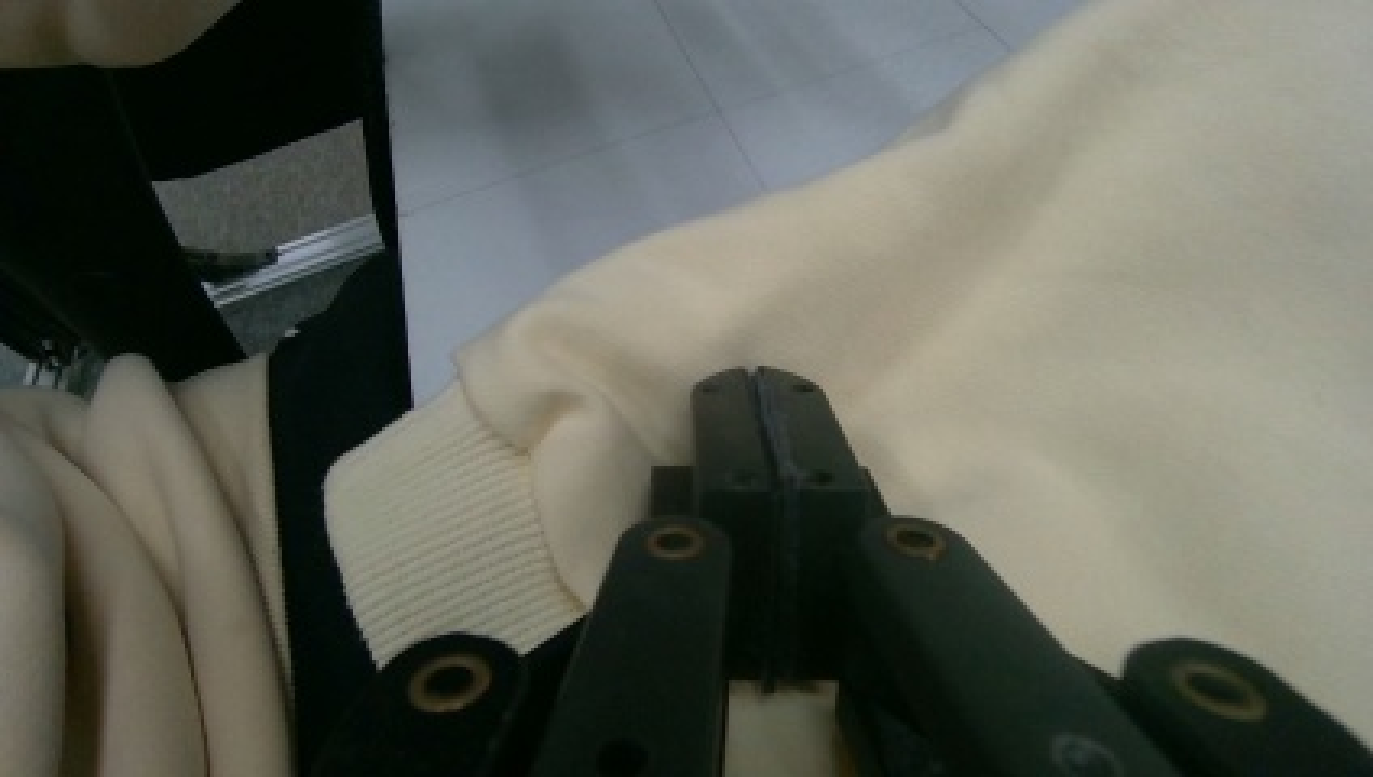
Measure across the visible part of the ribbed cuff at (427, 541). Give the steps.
Physical size ≈ 3.5 cm
Endpoints: (342, 574), (533, 501)
Size in pixels = sqrt((533 - 342)^2 + (574 - 501)^2) = 204 px
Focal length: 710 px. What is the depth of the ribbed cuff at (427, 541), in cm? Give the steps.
Depth = focal length * physical size / size in pixels = 710 * 3.5 / 204 = 12.2 cm
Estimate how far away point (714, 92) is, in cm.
23.2
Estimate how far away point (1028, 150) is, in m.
0.168
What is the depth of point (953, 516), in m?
0.135
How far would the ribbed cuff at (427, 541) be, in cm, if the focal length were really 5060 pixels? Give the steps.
Depth = focal length * physical size / size in pixels = 5060 * 3.5 / 204 = 86.8 cm
